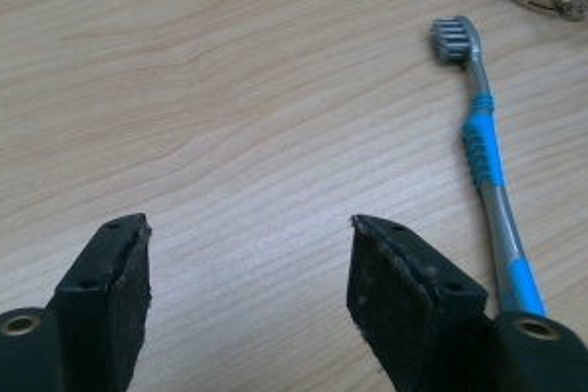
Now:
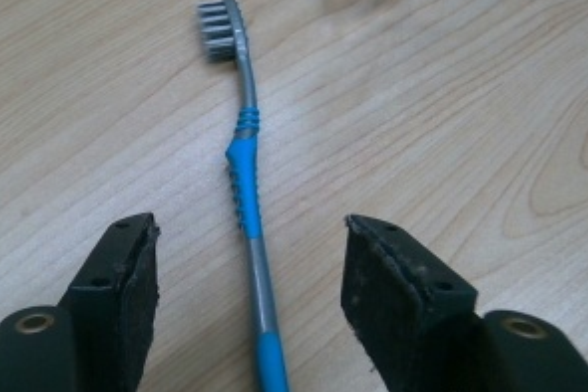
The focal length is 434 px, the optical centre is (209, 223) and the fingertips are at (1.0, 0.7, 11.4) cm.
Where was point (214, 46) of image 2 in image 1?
[451, 48]
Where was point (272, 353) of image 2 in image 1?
[524, 276]
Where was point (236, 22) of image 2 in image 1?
[471, 33]
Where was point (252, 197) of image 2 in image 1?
[495, 156]
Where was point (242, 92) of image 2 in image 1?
[473, 85]
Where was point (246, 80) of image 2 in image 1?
[479, 75]
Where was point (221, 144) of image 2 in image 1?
[454, 121]
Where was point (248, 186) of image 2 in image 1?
[491, 146]
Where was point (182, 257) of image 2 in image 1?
[421, 200]
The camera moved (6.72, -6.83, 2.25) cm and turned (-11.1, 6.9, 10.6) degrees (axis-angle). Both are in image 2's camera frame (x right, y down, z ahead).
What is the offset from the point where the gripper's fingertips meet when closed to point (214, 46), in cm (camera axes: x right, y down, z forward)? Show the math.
Same point in image 1: (451, 48)
Lens distortion: small
Without the rotation = (451, 48) rotated by (11.1, -6.9, -10.6) degrees = (364, -87)
Disparity in x = 364 - 214 = 150 px
Pixels from centre = 364 - 209 = 155 px
Depth = (focal length * move right - pixels from centre * move ahead) / disparity = (434 * 6.72 - 155 * 2.25) / 150 = (2916.48 - 348.75) / 150 = 2567.73 / 150 = 17.1 cm
Right of the camera = (x - centre x) * depth / focal length = (214 - 209) * 17.1 / 434 = 0.2 cm
Down from the camera = (y - centre y) * depth / focal length = (46 - 223) * 17.1 / 434 = -7.0 cm
Offset = (right, down, depth) - fingertips = (0.2, -7.0, 17.1) - (1.0, 0.7, 11.4) = (-0.8, -7.7, 5.7) cm
If I closed now, would that point be between the fingertips? no
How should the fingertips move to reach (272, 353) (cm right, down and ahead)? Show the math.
Same point in image 1: (524, 276)
Lens distortion: small
Without the rotation = (524, 276) rotated by (11.1, -6.9, -10.6) degrees = (449, 141)
Disparity in y = 141 - 353 = -212 px
Pixels from centre = 141 - 223 = -82 px
Depth = (focal length * move down - pixels from centre * move ahead) / disparity = (434 * (-6.83) - (-82) * 2.25) / (-212) = (-2964.22 - (-184.5)) / (-212) = -2779.72 / (-212) = 13.1 cm
Right of the camera = (x - centre x) * depth / focal length = (272 - 209) * 13.1 / 434 = 1.9 cm
Down from the camera = (y - centre y) * depth / focal length = (353 - 223) * 13.1 / 434 = 3.9 cm
Offset = (right, down, depth) - fingertips = (1.9, 3.9, 13.1) - (1.0, 0.7, 11.4) = (0.9, 3.2, 1.7) cm
If I closed now, would that point be between the fingertips? no
